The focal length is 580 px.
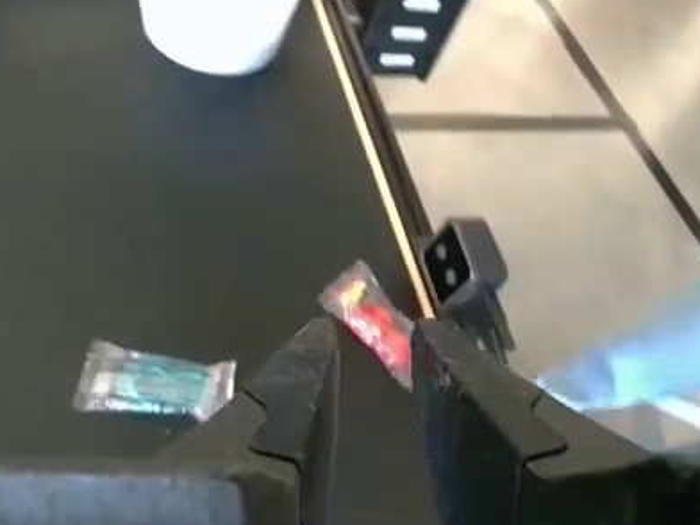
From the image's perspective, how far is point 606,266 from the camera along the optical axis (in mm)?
1725

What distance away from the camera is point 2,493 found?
0.110 ft

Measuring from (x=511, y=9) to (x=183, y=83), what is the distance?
7.555ft

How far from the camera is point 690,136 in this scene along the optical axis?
223.3 centimetres

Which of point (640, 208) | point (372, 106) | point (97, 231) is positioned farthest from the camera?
point (640, 208)

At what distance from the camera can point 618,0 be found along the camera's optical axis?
269.1 cm

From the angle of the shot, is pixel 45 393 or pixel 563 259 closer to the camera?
pixel 45 393

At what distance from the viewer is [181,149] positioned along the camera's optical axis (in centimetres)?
39.7

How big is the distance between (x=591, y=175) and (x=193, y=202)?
1826 mm

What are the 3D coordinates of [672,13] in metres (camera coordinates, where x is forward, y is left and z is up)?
(2.774, -1.541, 1.194)

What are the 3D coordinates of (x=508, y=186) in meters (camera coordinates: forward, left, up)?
(1.797, -0.485, 0.236)

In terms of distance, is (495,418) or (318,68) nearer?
(495,418)

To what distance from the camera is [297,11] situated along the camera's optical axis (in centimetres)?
52.1

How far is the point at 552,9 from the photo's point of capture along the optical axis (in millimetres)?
2482

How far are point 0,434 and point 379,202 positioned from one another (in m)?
0.27

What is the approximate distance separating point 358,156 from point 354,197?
0.134ft

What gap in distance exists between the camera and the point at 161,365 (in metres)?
0.31

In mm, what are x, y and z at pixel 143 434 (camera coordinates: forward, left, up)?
(292, 105, -88)

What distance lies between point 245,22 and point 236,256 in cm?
17.9

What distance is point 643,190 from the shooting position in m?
1.98

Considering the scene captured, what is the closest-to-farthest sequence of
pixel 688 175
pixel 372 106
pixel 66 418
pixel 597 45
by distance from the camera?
pixel 66 418 → pixel 372 106 → pixel 688 175 → pixel 597 45

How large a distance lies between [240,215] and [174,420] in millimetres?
141

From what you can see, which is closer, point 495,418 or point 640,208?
point 495,418
